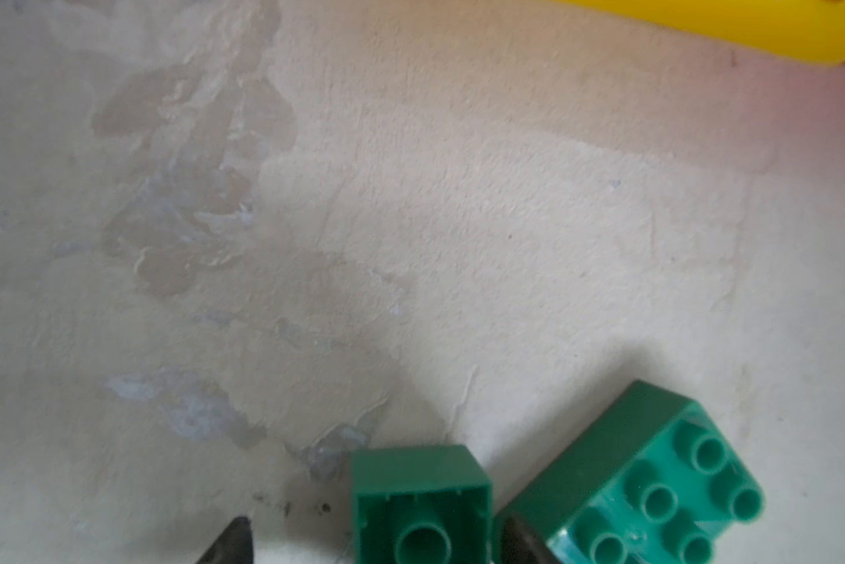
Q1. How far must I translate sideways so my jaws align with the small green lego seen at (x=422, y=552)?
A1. Roughly 1.2 centimetres right for the small green lego seen at (x=422, y=552).

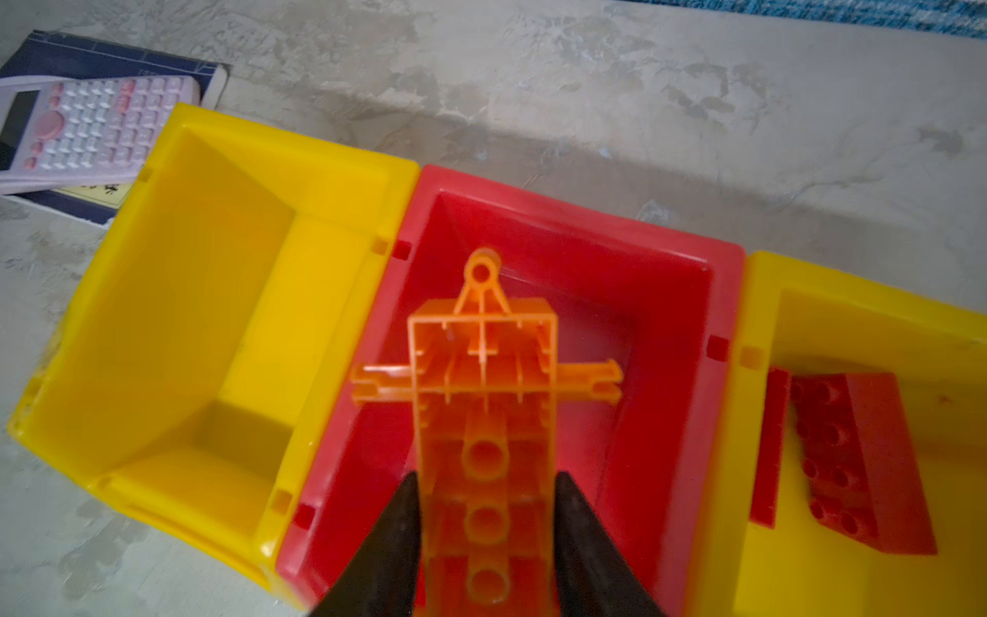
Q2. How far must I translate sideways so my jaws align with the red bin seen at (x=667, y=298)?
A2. Roughly 7.8 centimetres right for the red bin seen at (x=667, y=298).

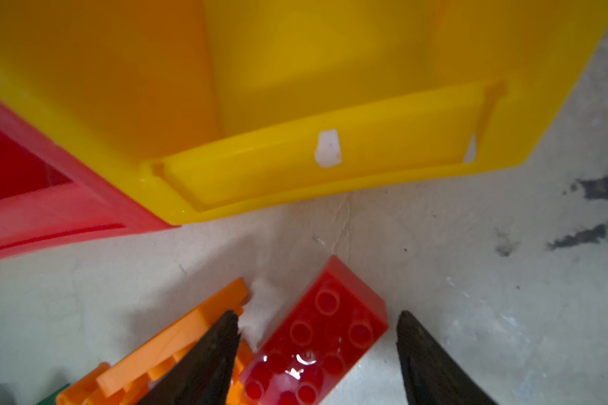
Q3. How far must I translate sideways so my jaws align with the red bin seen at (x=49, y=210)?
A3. Roughly 10.0 centimetres left for the red bin seen at (x=49, y=210).

